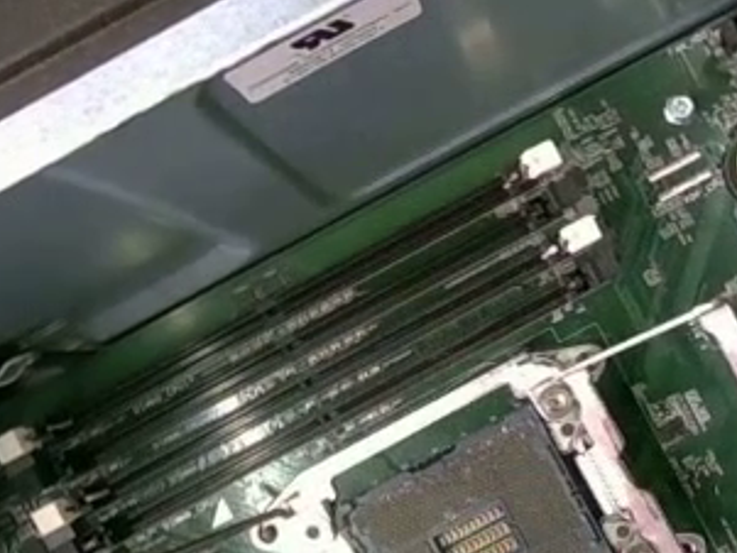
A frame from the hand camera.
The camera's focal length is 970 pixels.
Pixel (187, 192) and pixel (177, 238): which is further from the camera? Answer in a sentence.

Pixel (177, 238) lies farther out.

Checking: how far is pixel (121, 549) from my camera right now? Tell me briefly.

Depth: 260 mm.

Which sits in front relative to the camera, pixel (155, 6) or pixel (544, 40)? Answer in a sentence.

The nearer one is pixel (155, 6).

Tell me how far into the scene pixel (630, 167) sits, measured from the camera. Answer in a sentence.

Pixel (630, 167) sits about 248 mm away.

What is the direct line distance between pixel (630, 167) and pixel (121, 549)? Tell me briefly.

roughly 166 mm

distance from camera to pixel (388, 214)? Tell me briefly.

About 255 mm.

